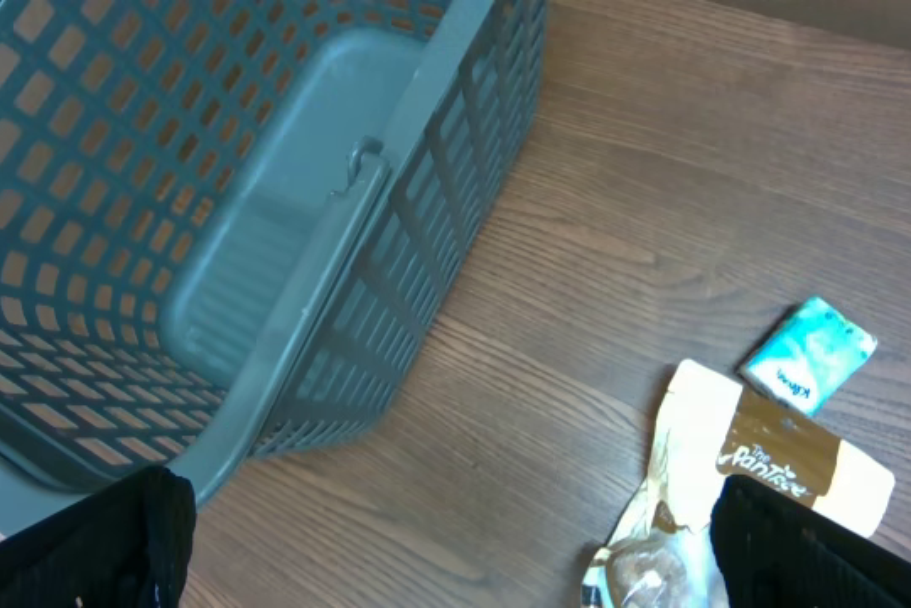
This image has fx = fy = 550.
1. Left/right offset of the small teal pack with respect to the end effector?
25.8 cm right
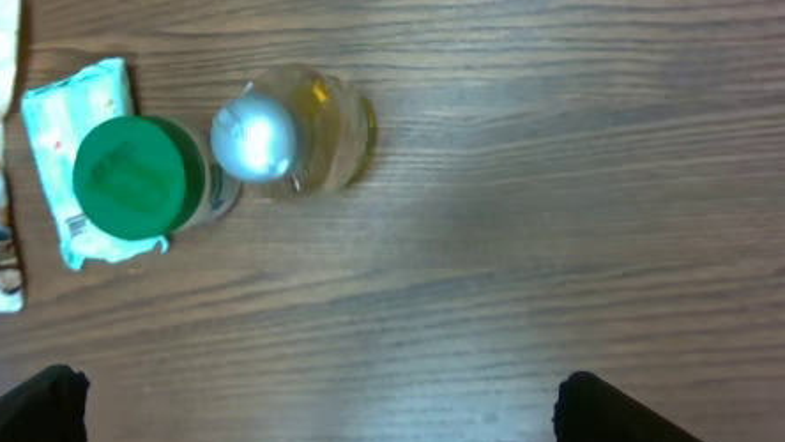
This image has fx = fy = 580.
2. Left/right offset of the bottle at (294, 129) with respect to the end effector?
1.5 cm left
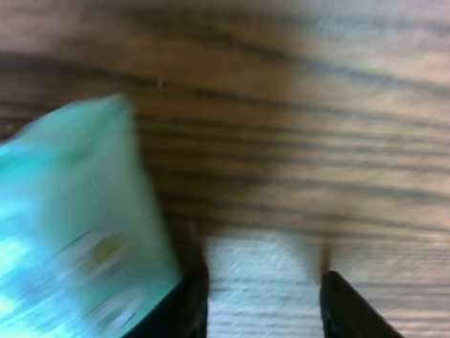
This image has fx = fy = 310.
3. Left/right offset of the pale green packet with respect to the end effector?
5.0 cm left
